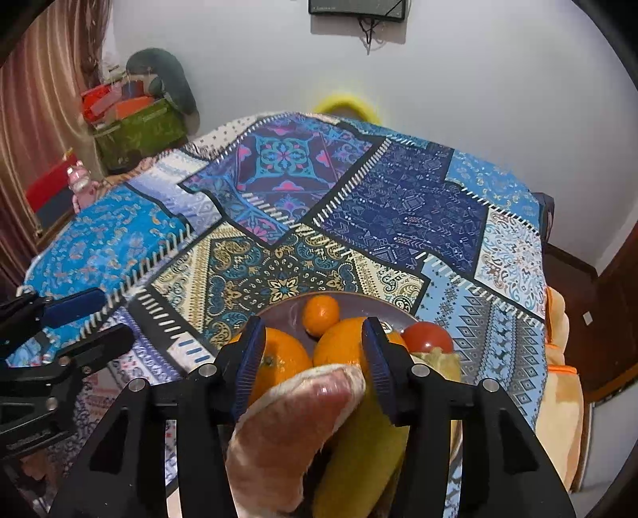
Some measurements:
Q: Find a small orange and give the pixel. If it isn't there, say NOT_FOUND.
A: (x=320, y=313)
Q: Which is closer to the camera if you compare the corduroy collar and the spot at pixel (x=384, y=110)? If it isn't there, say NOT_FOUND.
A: NOT_FOUND
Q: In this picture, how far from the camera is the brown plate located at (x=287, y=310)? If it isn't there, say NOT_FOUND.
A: About 0.203m.
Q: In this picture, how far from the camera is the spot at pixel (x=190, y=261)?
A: The spot at pixel (x=190, y=261) sits about 0.244m away.
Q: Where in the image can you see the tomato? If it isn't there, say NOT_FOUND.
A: (x=427, y=337)
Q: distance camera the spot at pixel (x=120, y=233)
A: Somewhere near 0.236m.
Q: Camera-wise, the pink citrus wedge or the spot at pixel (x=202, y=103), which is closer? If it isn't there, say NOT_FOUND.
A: The pink citrus wedge is the nearer one.
